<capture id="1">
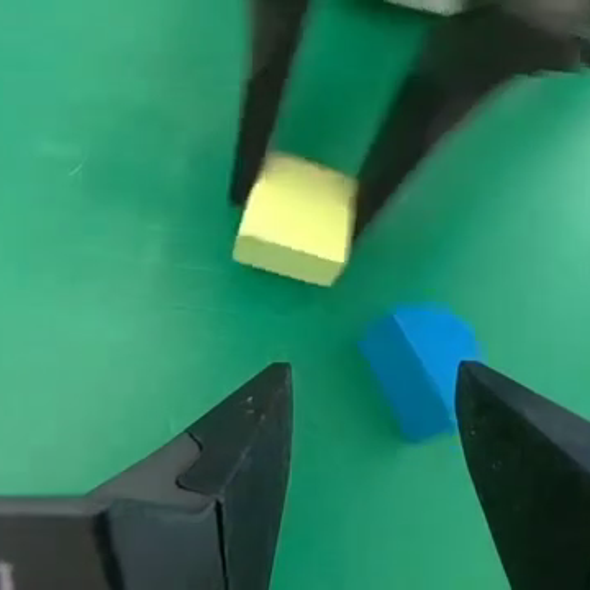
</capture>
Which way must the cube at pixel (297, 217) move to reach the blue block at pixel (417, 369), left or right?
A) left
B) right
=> B)
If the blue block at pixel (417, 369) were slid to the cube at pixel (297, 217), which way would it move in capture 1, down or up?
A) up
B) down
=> A)
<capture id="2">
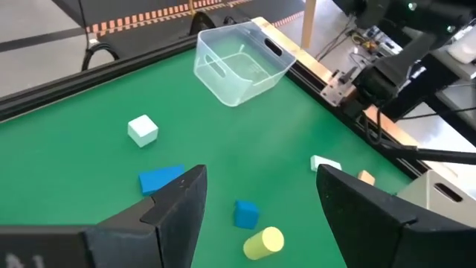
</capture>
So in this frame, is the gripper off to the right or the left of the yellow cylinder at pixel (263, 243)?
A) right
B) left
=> B)
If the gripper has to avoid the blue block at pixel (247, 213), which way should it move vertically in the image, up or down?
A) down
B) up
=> B)
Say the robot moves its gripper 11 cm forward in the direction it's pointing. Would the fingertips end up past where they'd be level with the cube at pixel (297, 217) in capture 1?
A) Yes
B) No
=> A)
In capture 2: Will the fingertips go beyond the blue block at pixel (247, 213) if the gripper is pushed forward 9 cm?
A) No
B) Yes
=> A)
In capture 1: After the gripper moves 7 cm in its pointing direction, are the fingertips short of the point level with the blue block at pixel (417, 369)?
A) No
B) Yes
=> A)
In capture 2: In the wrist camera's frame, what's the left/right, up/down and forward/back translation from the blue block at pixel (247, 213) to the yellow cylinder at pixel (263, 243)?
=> right 1.8 cm; down 1.7 cm; back 6.0 cm
